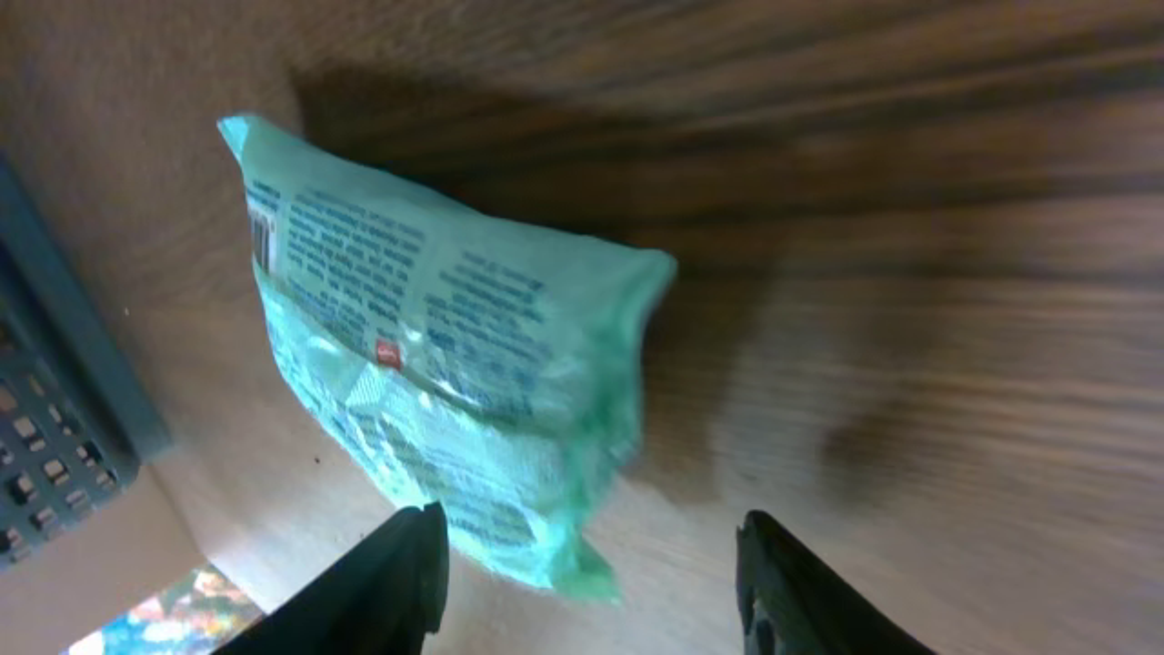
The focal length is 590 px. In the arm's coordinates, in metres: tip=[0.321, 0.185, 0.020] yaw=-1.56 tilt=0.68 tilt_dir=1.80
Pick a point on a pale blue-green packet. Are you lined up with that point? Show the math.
Pale blue-green packet: at (459, 317)
Where the gripper would land if lowered vertically: (608, 507)
Offset right in the picture ≈ -0.028 m
Offset up in the picture ≈ 0.029 m
Picture right, in the arm's axes = (cos(yaw), sin(yaw)) = (cos(-1.56), sin(-1.56)) = (0.011, -1.000)
Picture up, in the arm's axes = (-sin(yaw), cos(yaw)) = (1.000, 0.011)
Move = offset right * picture right + offset up * picture up = -0.028 * (0.011, -1.000) + 0.029 * (1.000, 0.011) = (0.029, 0.028) m
New position = tip + move = (0.321, 0.185) + (0.029, 0.028) = (0.350, 0.213) m
Length of the move = sqrt(0.029^2 + 0.028^2) = 0.040 m
Lined up (within 0.02 m)? 0.040 >= 0.02, so no
